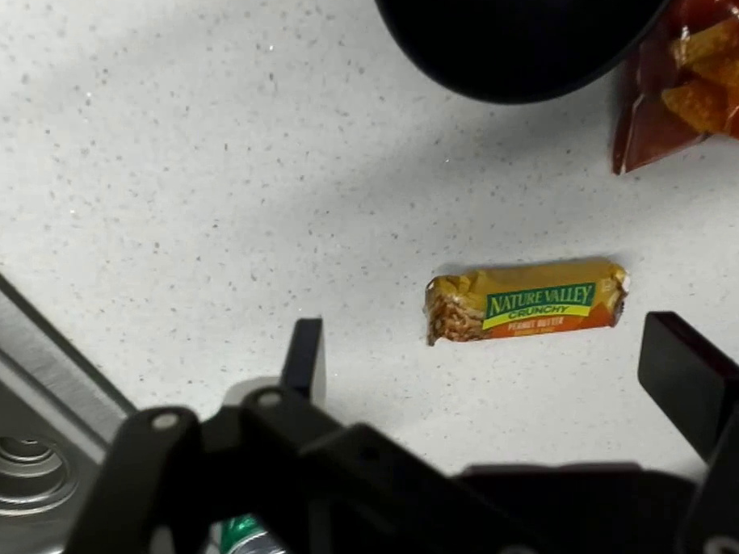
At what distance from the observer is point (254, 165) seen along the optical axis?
0.964 ft

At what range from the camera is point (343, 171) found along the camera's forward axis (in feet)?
0.993

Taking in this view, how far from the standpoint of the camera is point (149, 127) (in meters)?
0.276

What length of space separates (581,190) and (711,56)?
0.090 m

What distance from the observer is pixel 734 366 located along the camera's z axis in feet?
0.425

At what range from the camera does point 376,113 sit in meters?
0.289

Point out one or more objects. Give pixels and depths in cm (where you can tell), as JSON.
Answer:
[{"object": "can", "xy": [241, 533]}, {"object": "yellow granola bar", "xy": [531, 300], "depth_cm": 34.6}]

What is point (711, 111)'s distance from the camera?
27.4 centimetres

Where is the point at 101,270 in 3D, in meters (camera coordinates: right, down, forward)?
(-0.142, -0.003, 0.314)

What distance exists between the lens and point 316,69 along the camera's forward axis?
0.273 metres

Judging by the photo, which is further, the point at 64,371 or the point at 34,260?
the point at 64,371

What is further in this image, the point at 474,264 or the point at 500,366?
the point at 500,366

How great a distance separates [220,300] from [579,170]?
21.2 cm

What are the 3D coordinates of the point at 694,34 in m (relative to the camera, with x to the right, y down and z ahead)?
(0.145, -0.108, 0.265)

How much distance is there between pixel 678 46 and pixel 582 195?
8.9 cm

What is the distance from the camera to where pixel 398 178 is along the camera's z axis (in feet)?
1.014

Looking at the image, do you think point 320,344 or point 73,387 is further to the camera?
point 73,387

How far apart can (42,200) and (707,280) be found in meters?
0.392
